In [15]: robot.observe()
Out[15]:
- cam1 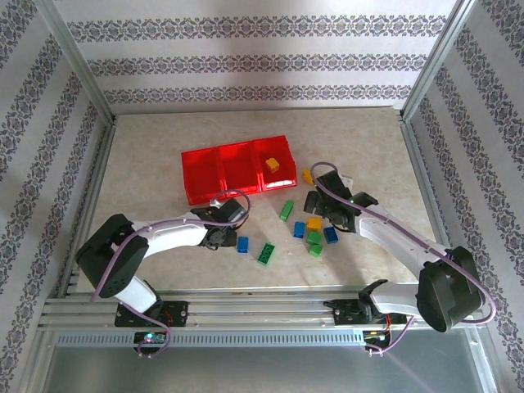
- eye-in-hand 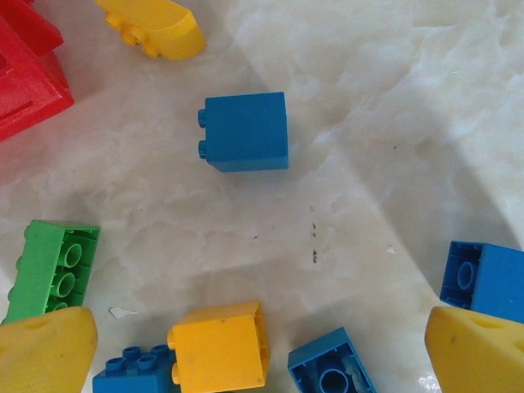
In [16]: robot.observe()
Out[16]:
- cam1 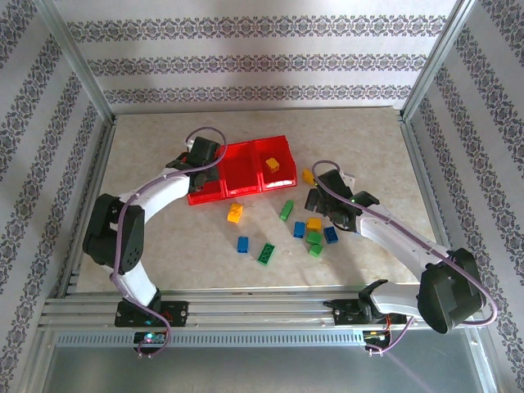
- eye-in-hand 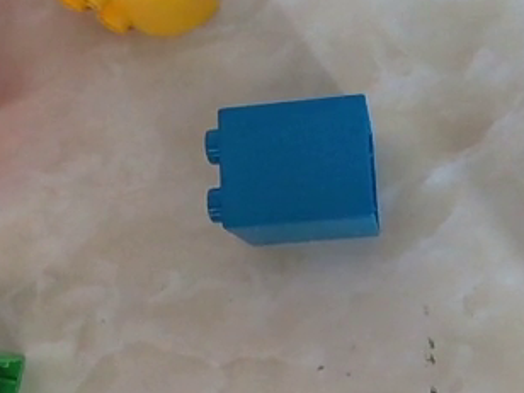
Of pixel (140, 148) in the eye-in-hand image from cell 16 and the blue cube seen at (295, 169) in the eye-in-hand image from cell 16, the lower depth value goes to the blue cube seen at (295, 169) in the eye-in-hand image from cell 16.
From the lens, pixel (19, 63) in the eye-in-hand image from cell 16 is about 9.1 inches away.
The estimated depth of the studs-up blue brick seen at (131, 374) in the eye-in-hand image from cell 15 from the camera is 6.1 inches.
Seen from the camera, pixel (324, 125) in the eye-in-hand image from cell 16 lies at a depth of 6.7 inches.
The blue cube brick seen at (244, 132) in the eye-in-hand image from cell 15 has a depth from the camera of 6.3 inches.
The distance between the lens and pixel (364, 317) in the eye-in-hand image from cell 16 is 7.5 inches.
